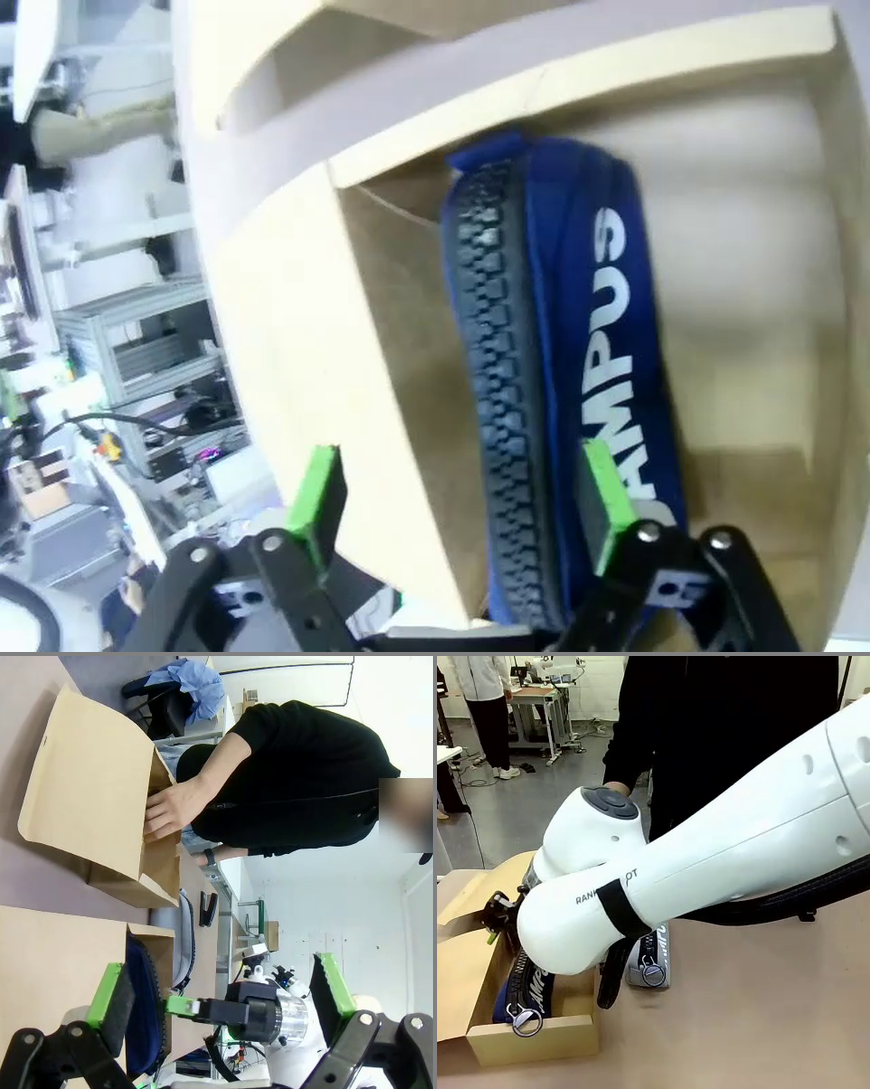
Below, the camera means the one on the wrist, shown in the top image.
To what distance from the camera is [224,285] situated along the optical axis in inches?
12.67

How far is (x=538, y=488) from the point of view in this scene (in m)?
0.151

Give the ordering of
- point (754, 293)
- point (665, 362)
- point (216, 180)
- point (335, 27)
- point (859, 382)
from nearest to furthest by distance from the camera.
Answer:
point (859, 382), point (754, 293), point (665, 362), point (335, 27), point (216, 180)

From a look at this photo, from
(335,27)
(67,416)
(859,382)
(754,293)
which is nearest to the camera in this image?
(859,382)

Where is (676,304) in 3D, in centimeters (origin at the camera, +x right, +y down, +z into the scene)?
(10.7, -1.3, 20.0)

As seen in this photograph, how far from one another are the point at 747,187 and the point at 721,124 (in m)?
0.028

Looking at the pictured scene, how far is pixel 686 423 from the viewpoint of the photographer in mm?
212

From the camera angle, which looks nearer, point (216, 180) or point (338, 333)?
point (338, 333)

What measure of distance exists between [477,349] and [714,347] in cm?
11.8

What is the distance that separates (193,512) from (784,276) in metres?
2.032

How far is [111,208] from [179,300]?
1.595 metres

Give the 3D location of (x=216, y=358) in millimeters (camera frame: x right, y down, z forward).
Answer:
(-858, 94, 1798)

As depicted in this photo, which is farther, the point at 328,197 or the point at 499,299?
the point at 328,197

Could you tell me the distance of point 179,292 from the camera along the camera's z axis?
168.7 cm

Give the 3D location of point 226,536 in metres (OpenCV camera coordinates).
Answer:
(-0.867, 0.845, 1.793)

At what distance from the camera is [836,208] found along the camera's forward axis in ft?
0.479

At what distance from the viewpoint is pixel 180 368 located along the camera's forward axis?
1.673 metres

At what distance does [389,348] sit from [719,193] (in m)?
0.154

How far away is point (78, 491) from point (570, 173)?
2600mm

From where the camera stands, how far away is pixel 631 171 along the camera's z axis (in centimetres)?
19.0

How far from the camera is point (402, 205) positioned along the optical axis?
0.201 meters

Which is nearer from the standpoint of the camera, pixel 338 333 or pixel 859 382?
pixel 859 382

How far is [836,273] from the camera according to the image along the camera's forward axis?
153mm
